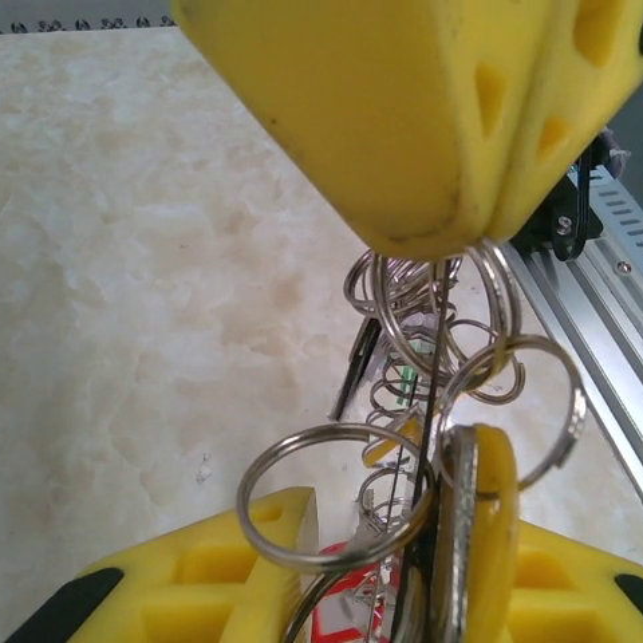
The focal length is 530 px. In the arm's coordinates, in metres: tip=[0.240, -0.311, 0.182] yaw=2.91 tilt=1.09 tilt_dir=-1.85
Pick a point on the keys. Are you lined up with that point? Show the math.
Keys: at (454, 535)
Spot straight below the gripper: (336, 628)
Error right in the image ≈ 0.008 m
Error up in the image ≈ -0.009 m (measured parallel to the ground, though from here the point appears above the landing spot)
Image right, in the arm's axes = (cos(yaw), sin(yaw)) = (cos(2.91), sin(2.91)) = (-0.973, 0.230)
Image up, in the arm's axes = (-sin(yaw), cos(yaw)) = (-0.230, -0.973)
Move = error right × image right + error up × image up = 0.008 × (-0.973, 0.230) + (-0.009) × (-0.230, -0.973) = (-0.006, 0.011) m
New position = tip + move = (0.240, -0.311) + (-0.006, 0.011) = (0.234, -0.300) m
Length of the move = √((-0.006)² + 0.011²) = 0.013 m
Lined up (within 0.02 m)? 0.013 < 0.02, so yes
